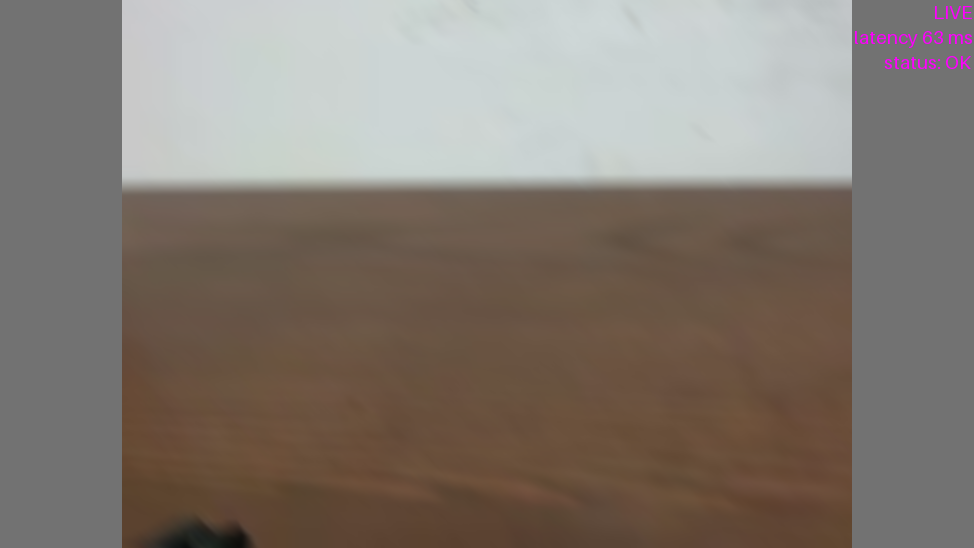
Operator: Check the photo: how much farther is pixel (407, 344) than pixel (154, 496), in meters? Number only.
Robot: 0.086
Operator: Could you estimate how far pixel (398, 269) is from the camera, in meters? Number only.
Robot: 0.523
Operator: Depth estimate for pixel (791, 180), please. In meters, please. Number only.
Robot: 0.579
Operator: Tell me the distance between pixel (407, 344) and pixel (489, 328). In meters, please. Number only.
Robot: 0.049
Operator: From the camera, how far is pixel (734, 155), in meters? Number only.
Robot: 0.580
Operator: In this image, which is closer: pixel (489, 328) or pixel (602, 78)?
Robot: pixel (489, 328)
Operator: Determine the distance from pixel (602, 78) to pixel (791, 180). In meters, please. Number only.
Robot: 0.174
